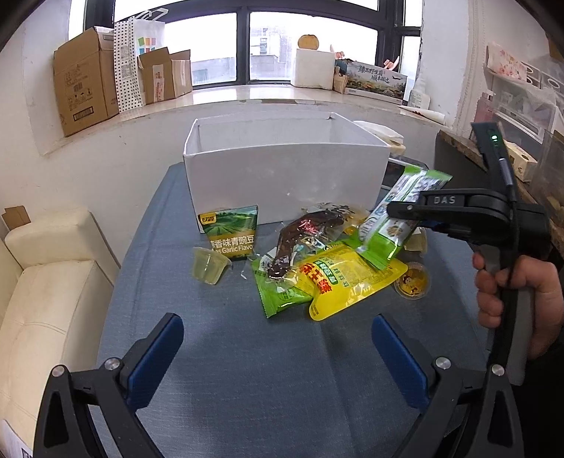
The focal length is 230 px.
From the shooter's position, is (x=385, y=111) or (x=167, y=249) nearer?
(x=167, y=249)

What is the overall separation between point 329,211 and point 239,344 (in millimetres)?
187

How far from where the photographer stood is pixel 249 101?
507 millimetres

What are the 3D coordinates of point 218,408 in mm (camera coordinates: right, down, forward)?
(-54, 151, 144)

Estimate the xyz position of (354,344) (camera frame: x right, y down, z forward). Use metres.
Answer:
(0.072, 0.112, 0.196)

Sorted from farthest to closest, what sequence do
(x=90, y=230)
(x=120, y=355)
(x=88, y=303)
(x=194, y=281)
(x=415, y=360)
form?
(x=90, y=230) → (x=88, y=303) → (x=194, y=281) → (x=120, y=355) → (x=415, y=360)

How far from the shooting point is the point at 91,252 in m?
0.58

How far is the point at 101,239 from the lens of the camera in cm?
64.6

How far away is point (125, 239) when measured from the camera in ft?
2.28

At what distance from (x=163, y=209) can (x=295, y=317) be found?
0.28 m

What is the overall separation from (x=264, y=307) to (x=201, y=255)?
87mm

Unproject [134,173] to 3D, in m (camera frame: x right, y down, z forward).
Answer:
(-0.427, -0.171, 0.553)

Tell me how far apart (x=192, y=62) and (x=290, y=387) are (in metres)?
1.22

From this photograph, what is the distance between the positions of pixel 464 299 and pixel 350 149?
263mm

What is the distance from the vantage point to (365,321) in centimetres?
21.6

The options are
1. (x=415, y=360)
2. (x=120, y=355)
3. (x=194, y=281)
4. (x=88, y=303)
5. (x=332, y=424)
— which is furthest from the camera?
(x=88, y=303)

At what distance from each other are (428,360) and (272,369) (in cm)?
15.1

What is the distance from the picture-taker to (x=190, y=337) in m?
0.19

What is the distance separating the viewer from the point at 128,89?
1.899ft

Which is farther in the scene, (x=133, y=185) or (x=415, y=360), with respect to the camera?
(x=133, y=185)

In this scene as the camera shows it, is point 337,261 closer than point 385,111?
Yes

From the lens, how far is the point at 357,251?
0.23 meters

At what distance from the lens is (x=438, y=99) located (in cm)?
63.1
